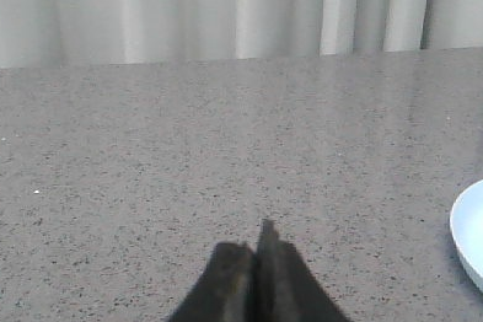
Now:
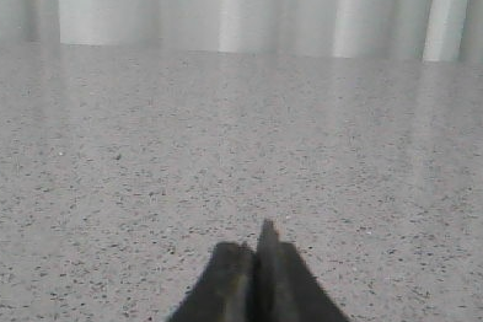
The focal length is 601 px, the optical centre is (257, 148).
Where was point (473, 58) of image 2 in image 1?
[366, 46]
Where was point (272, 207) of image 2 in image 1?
[188, 261]
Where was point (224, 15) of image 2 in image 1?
[127, 27]
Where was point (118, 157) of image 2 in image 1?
[40, 219]
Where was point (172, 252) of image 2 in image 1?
out of view
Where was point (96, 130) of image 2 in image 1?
[15, 187]
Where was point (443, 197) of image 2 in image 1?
[335, 227]
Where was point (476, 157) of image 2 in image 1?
[365, 175]
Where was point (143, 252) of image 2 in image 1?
out of view
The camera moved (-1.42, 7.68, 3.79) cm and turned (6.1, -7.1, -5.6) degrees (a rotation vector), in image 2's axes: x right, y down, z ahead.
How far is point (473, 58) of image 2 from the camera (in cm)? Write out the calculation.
Match in image 1: (366, 46)
Lens distortion: small
Without the rotation = (366, 46) rotated by (-6.1, 7.1, 5.6) degrees = (450, 124)
Parallax in y = 124 - 58 = 66 px
Pixels from centre = 124 - 148 = -24 px
Depth = (focal length * move down - pixels from centre * move ahead) / parallax = (601 * 7.68 - (-24) * 3.79) / 66 = (4615.68 - (-90.96)) / 66 = 4706.64 / 66 = 71.3 cm
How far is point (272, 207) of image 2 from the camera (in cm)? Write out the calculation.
Match in image 1: (188, 261)
Lens distortion: small
Without the rotation = (188, 261) rotated by (-6.1, 7.1, 5.6) degrees = (248, 324)
Parallax in y = 324 - 207 = 117 px
Pixels from centre = 324 - 148 = 176 px
Depth = (focal length * move down - pixels from centre * move ahead) / parallax = (601 * 7.68 - 176 * 3.79) / 117 = (4615.68 - 667.04) / 117 = 3948.64 / 117 = 33.7 cm
